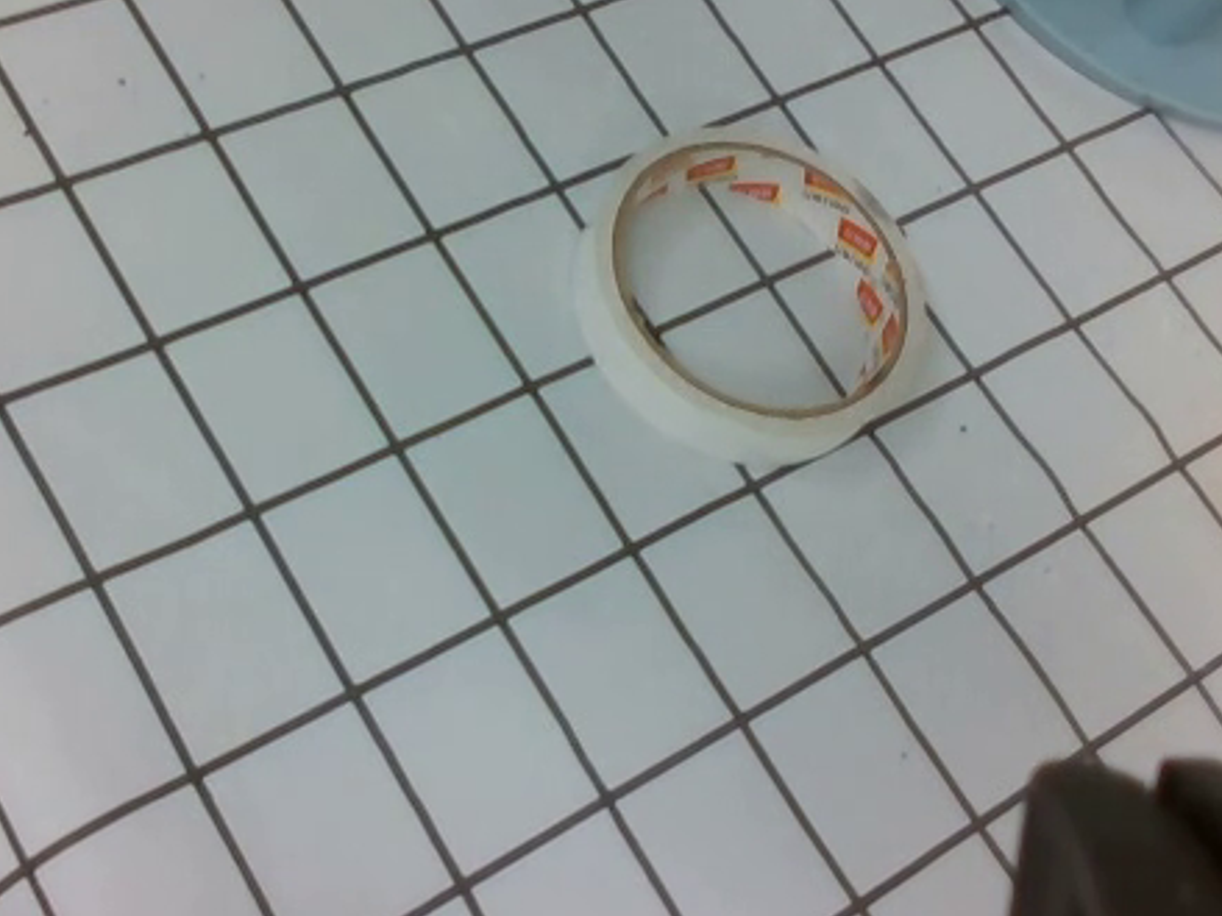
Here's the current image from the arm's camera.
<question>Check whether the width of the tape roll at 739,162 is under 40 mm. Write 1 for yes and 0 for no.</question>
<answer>0</answer>
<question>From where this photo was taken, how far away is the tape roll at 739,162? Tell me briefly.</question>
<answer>I'd say 438 mm.</answer>
